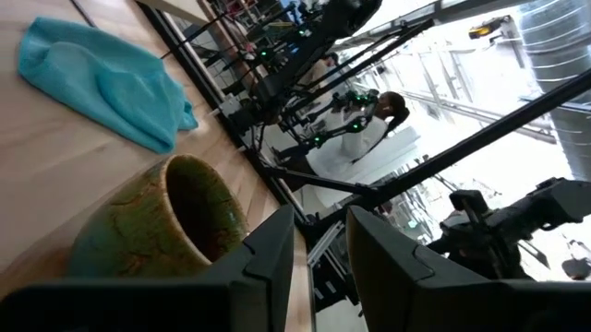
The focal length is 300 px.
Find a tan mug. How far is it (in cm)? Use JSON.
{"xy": [169, 225], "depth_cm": 17.3}
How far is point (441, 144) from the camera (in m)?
4.528
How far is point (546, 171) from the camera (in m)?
3.365
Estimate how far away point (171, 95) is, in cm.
46.1
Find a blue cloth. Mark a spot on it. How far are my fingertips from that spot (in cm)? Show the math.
Where the fingertips would meet: pixel (325, 220), depth ≈ 11.0 cm
Blue cloth: pixel (95, 72), depth ≈ 35.0 cm
Forward = object depth - fingertip depth = 35.0 - 11.0 = 24.0 cm
Right of the fingertips ≈ -24.9 cm
Down from the fingertips ≈ -13.3 cm
Distance = sqrt(forward^2 + right^2 + down^2) = sqrt(24.0^2 + (-24.9)^2 + (-13.3)^2) = 37.1 cm
